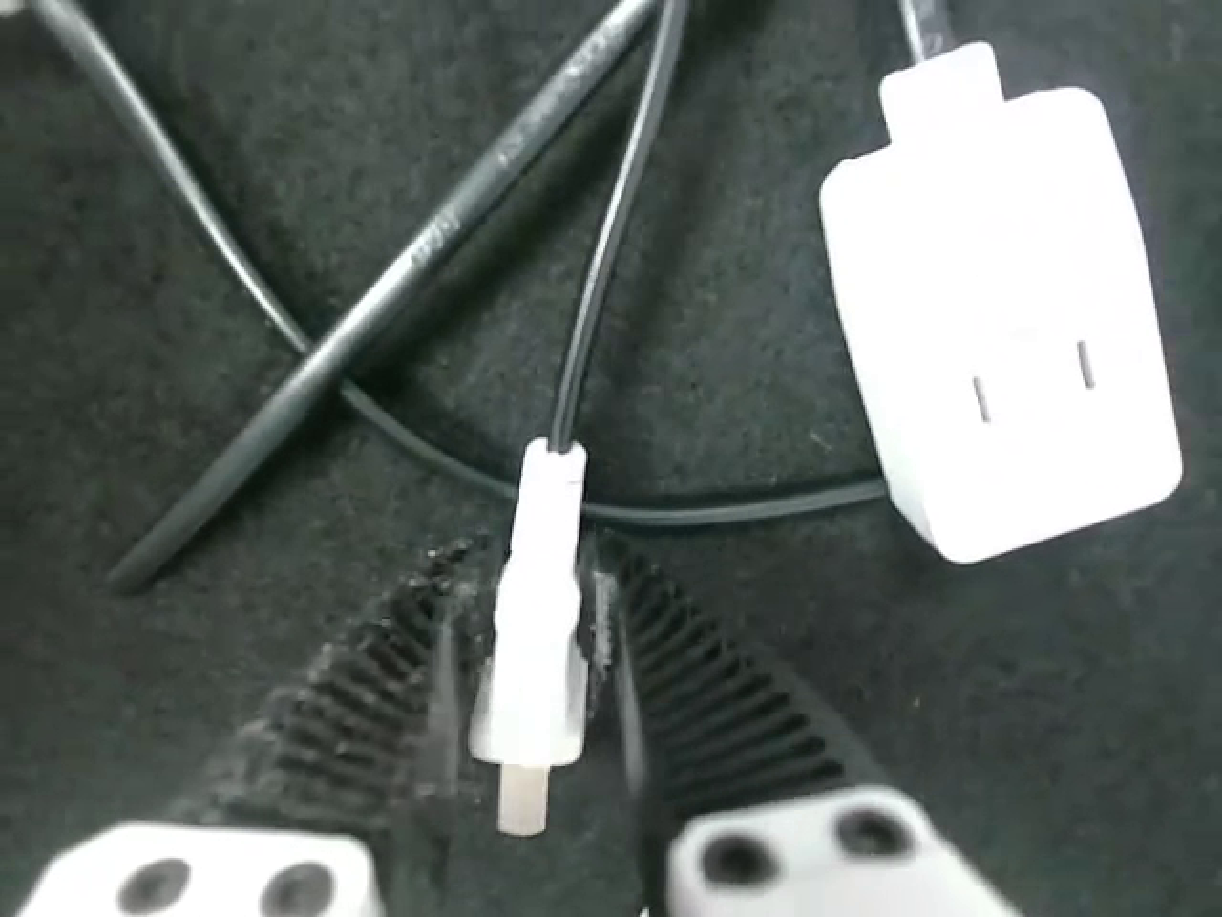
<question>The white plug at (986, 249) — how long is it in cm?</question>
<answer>5.5 centimetres</answer>
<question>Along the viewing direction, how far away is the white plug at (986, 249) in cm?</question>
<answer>9.3 centimetres</answer>
